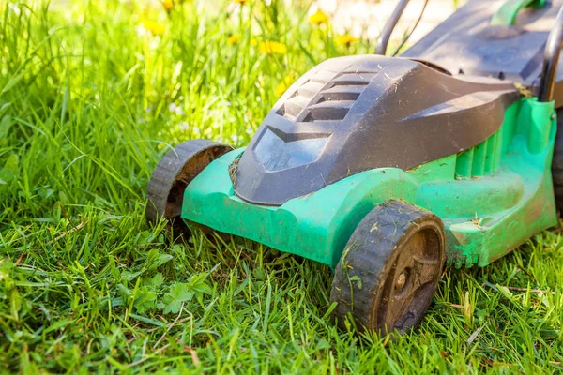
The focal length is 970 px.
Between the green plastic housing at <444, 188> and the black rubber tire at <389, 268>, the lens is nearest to the black rubber tire.
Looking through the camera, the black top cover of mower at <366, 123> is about 119.9 cm away.
